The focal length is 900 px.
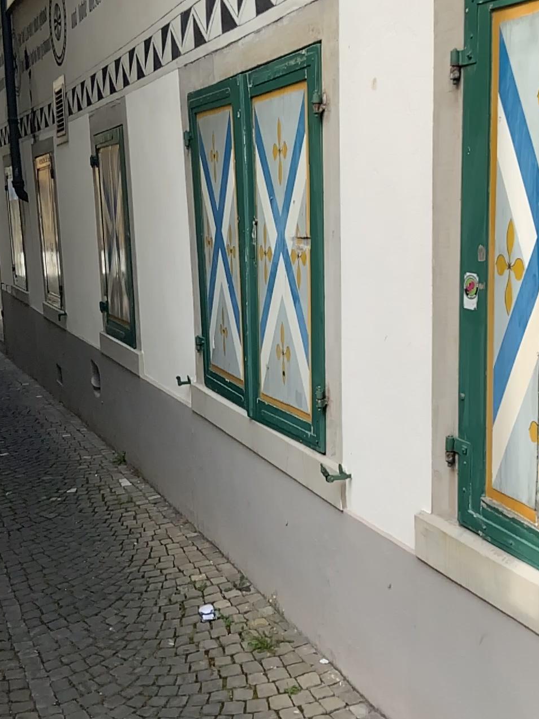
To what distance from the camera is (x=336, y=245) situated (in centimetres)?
325

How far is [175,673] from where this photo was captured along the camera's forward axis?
11.4 feet

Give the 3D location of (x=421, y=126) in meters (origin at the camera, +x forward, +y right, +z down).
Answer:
(2.61, 0.44, -0.68)

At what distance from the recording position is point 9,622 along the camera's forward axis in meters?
3.97

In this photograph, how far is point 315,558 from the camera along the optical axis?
12.0ft

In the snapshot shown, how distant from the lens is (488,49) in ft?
7.57

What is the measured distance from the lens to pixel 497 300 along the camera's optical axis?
94.3 inches

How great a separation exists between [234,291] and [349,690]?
5.99 ft

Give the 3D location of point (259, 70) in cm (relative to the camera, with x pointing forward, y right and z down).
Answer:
(370, -4, -120)

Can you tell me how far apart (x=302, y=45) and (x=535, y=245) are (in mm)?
1515

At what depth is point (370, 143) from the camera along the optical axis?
292 centimetres

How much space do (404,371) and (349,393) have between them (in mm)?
429

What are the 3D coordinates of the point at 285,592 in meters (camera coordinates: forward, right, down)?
(3.97, 0.07, 1.02)

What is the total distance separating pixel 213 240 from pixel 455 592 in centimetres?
229

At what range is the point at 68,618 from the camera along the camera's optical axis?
3.98m

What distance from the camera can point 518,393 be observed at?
2.34 meters
